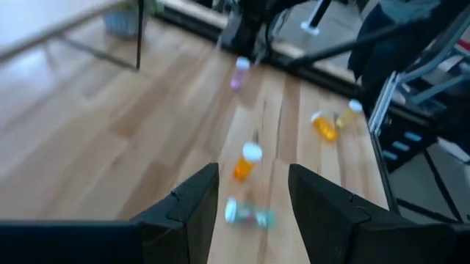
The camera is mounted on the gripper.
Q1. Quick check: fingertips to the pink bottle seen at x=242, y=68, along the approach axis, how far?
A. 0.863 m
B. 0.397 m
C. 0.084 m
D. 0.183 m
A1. B. 0.397 m

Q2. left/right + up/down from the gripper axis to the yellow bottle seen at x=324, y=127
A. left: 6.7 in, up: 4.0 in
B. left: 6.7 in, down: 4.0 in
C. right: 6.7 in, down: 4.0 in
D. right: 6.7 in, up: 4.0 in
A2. C. right: 6.7 in, down: 4.0 in

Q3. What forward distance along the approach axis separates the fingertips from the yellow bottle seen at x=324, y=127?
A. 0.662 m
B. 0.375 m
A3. B. 0.375 m

